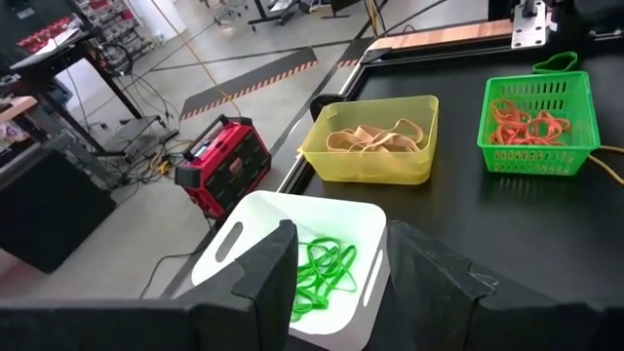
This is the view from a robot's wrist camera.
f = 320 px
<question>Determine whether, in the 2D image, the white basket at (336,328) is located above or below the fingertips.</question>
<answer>Below.</answer>
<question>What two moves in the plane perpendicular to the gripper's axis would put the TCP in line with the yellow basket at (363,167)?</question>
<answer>5.7 centimeters to the right, 8.3 centimeters down.</answer>
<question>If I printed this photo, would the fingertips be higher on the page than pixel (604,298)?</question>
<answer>Yes.</answer>
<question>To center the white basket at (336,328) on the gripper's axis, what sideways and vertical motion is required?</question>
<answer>0.7 centimeters to the right, 14.5 centimeters down.</answer>
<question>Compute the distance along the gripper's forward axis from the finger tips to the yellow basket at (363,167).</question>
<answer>33.1 centimeters.</answer>
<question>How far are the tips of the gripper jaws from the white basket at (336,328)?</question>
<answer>17.7 centimeters.</answer>
